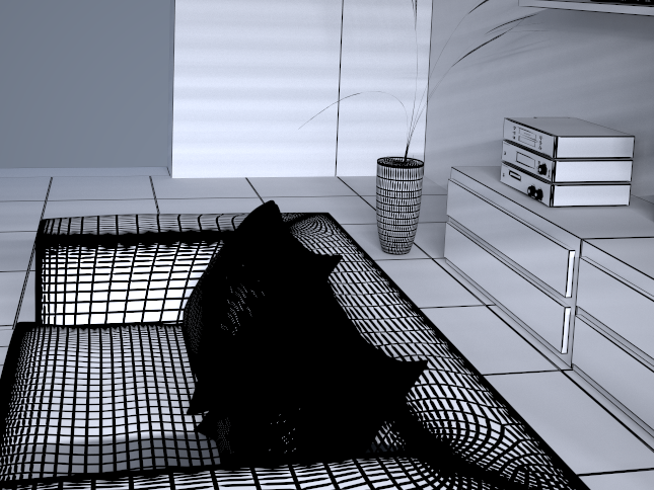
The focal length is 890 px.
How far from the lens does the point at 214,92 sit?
550 cm

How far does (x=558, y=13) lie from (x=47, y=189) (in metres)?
3.01

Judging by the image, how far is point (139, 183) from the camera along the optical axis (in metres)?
5.42

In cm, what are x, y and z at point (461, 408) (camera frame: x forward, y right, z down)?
(160, 23, 27)

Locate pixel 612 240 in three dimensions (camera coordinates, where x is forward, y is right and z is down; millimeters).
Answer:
(3030, 939, -21)

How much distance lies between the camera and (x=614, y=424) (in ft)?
9.18

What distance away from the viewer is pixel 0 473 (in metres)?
1.78

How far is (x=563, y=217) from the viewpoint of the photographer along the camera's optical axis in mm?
3295

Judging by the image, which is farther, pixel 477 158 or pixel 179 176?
pixel 179 176

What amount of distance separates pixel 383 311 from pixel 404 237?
2195mm

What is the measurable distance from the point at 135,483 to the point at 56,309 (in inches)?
49.5

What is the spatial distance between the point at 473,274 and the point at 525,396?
0.97 m

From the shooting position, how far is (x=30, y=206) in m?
4.81

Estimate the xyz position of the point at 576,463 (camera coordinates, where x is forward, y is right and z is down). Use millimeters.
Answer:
(2577, 667, 574)

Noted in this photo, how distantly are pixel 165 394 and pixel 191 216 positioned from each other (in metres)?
0.68

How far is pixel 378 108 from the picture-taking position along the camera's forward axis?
19.0ft

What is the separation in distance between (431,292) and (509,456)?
2.36m

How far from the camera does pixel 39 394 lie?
209 centimetres

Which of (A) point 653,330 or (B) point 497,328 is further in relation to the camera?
(B) point 497,328

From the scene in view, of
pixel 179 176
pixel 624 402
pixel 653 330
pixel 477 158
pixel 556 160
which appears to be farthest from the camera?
pixel 179 176

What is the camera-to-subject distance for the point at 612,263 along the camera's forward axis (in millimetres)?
2860

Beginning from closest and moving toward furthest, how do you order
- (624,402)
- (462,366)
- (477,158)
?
(462,366), (624,402), (477,158)
